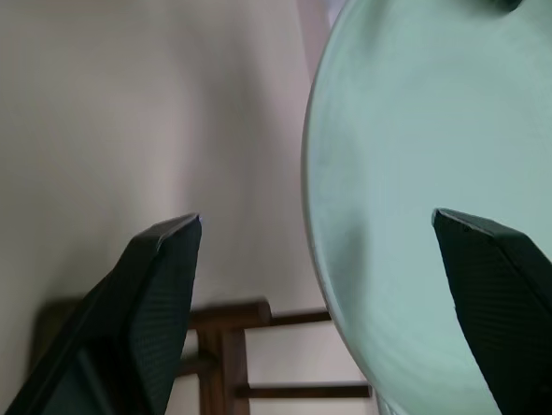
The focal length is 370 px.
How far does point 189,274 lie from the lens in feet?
0.29

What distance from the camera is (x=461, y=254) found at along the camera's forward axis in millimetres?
88

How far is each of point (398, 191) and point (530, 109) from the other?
0.09 metres

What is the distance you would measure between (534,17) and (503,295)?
0.484 ft

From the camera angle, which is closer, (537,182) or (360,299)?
(360,299)

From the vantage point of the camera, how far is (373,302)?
0.12 metres

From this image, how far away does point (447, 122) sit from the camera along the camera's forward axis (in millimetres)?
150

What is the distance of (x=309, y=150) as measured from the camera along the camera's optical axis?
4.10 inches

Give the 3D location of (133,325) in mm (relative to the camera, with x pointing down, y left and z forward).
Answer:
(19, 23, 60)

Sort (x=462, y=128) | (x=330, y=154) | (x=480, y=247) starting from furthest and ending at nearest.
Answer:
1. (x=462, y=128)
2. (x=330, y=154)
3. (x=480, y=247)

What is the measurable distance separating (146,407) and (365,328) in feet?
0.23

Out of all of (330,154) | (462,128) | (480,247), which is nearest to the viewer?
(480,247)

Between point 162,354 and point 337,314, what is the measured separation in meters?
0.05

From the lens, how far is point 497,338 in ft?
0.24

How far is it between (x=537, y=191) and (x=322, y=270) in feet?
0.44

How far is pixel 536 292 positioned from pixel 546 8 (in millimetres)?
155

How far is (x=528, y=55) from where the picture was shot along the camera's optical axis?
0.533ft

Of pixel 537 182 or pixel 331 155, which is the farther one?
pixel 537 182

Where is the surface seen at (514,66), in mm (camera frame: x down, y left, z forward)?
(-64, -108, 163)

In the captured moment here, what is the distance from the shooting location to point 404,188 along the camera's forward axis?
0.442ft

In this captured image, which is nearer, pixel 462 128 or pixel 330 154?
pixel 330 154

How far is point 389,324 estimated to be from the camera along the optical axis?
12.1cm

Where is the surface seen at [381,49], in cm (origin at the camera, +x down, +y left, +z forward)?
(-5.5, -3.7, 12.6)
